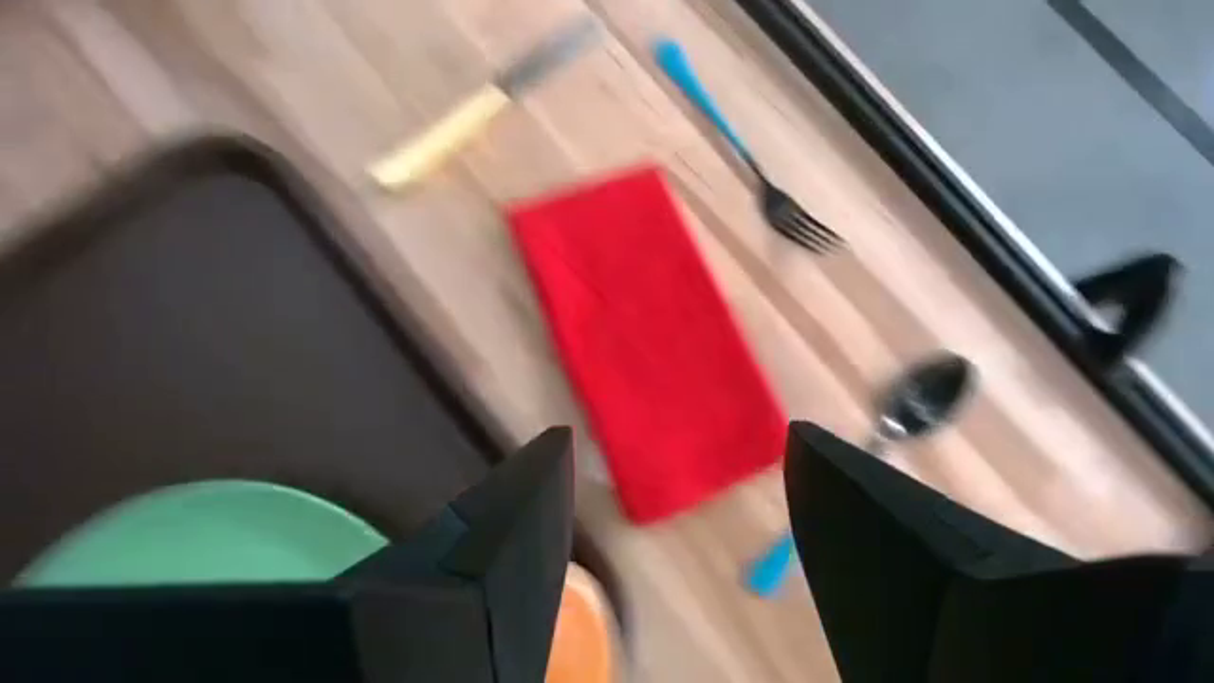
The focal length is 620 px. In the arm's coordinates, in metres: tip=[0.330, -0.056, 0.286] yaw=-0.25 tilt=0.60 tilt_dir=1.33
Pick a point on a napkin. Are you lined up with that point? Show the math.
Napkin: at (689, 425)
Where the gripper would land, going straight down: (639, 481)
Offset right in the image ≈ 0.032 m
Offset up in the image ≈ 0.035 m
Image right, in the arm's axes = (cos(yaw), sin(yaw)) = (cos(-0.25), sin(-0.25)) = (0.969, -0.247)
Image up, in the arm's axes = (-sin(yaw), cos(yaw)) = (0.247, 0.969)
Move = offset right · image right + offset up · image up = 0.032 · (0.969, -0.247) + 0.035 · (0.247, 0.969) = (0.040, 0.026) m
Goal = tip + move = (0.330, -0.056) + (0.040, 0.026) = (0.370, -0.030) m
Distance to move = √(0.040² + 0.026²) = 0.048 m
Lined up (within 0.02 m)? 0.048 ≥ 0.02, so no
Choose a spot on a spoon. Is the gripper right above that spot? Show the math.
Spoon: at (920, 401)
Where the gripper would land, going straight down: (639, 481)
Offset right in the image ≈ 0.183 m
Offset up in the image ≈ 0.052 m
Image right, in the arm's axes = (cos(yaw), sin(yaw)) = (cos(-0.25), sin(-0.25)) = (0.969, -0.247)
Image up, in the arm's axes = (-sin(yaw), cos(yaw)) = (0.247, 0.969)
Move = offset right · image right + offset up · image up = 0.183 · (0.969, -0.247) + 0.052 · (0.247, 0.969) = (0.190, 0.005) m
Goal = tip + move = (0.330, -0.056) + (0.190, 0.005) = (0.520, -0.051) m
Distance to move = √(0.190² + 0.005²) = 0.190 m
Lined up (within 0.02 m)? 0.190 ≥ 0.02, so no
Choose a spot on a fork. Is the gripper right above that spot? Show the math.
Fork: at (790, 219)
Where the gripper would land, going straight down: (639, 481)
Offset right in the image ≈ 0.107 m
Offset up in the image ≈ 0.182 m
Image right, in the arm's axes = (cos(yaw), sin(yaw)) = (cos(-0.25), sin(-0.25)) = (0.969, -0.247)
Image up, in the arm's axes = (-sin(yaw), cos(yaw)) = (0.247, 0.969)
Move = offset right · image right + offset up · image up = 0.107 · (0.969, -0.247) + 0.182 · (0.247, 0.969) = (0.149, 0.150) m
Goal = tip + move = (0.330, -0.056) + (0.149, 0.150) = (0.479, 0.094) m
Distance to move = √(0.149² + 0.150²) = 0.211 m
Lined up (within 0.02 m)? 0.211 ≥ 0.02, so no
